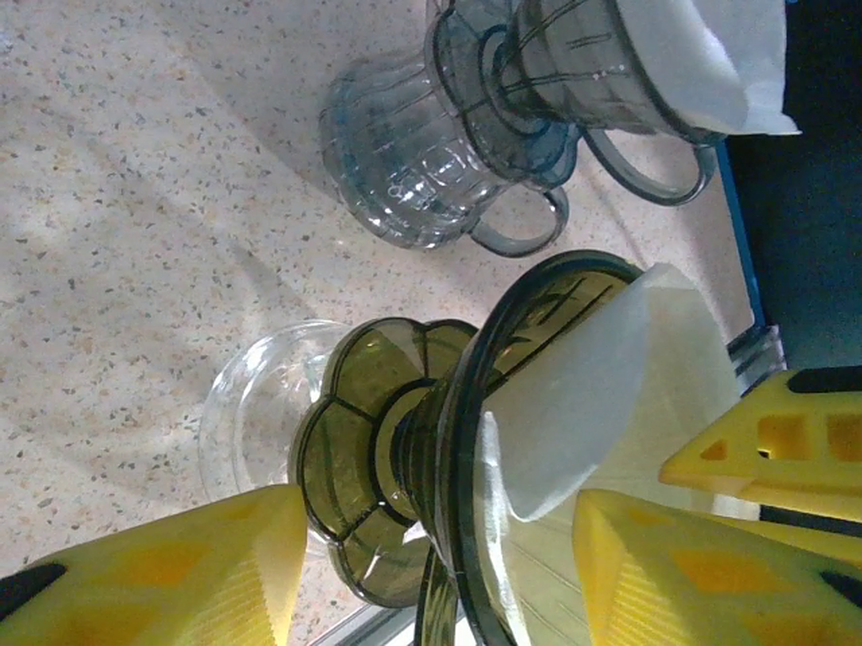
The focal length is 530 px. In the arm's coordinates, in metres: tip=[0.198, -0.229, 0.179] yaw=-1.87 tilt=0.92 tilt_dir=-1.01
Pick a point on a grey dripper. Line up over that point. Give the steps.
Grey dripper: at (573, 61)
Where the gripper would land: (438, 514)
Offset right in the image ≈ 0.069 m
Offset up in the image ≈ 0.132 m
Image right, in the arm's axes = (cos(yaw), sin(yaw)) = (cos(-1.87), sin(-1.87)) = (-0.295, -0.956)
Image up, in the arm's axes = (-sin(yaw), cos(yaw)) = (0.956, -0.295)
Move = offset right × image right + offset up × image up = 0.069 × (-0.295, -0.956) + 0.132 × (0.956, -0.295) = (0.106, -0.105) m
Target = tip + move = (0.198, -0.229) + (0.106, -0.105) = (0.304, -0.334) m
Distance to move = √(0.106² + (-0.105)²) = 0.149 m
Lined up to begin with (within 0.02 m)? 0.149 ≥ 0.02, so no
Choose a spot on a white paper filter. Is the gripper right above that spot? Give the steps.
White paper filter: at (713, 55)
Where the gripper would land: (438, 514)
Offset right in the image ≈ 0.077 m
Offset up in the image ≈ 0.116 m
Image right, in the arm's axes = (cos(yaw), sin(yaw)) = (cos(-1.87), sin(-1.87)) = (-0.295, -0.956)
Image up, in the arm's axes = (-sin(yaw), cos(yaw)) = (0.956, -0.295)
Move = offset right × image right + offset up × image up = 0.077 × (-0.295, -0.956) + 0.116 × (0.956, -0.295) = (0.088, -0.108) m
Target = tip + move = (0.198, -0.229) + (0.088, -0.108) = (0.286, -0.337) m
Distance to move = √(0.088² + (-0.108)²) = 0.139 m
Lined up (within 0.02 m)? 0.139 ≥ 0.02, so no
